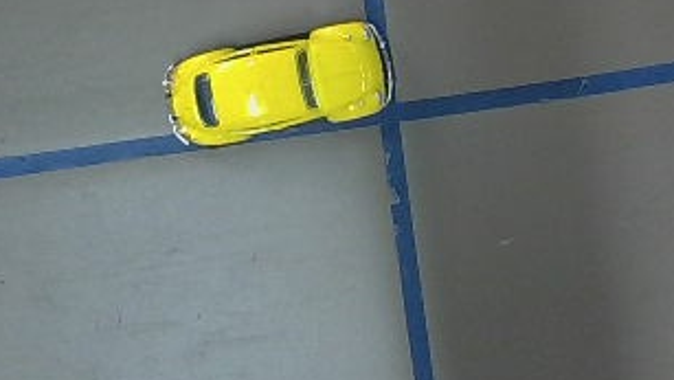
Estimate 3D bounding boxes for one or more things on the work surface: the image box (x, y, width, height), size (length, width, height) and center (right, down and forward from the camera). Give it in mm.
yellow toy car: [165, 22, 228, 125], [110, 46, 36], [-29, -52, 499] mm

